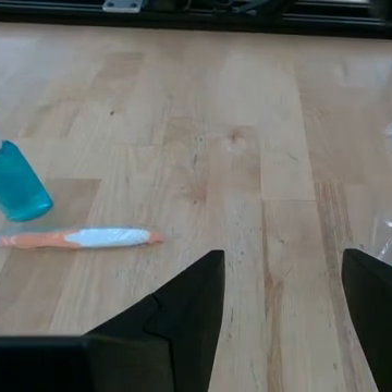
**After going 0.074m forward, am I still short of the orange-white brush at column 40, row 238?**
yes

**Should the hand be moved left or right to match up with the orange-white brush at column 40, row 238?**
left

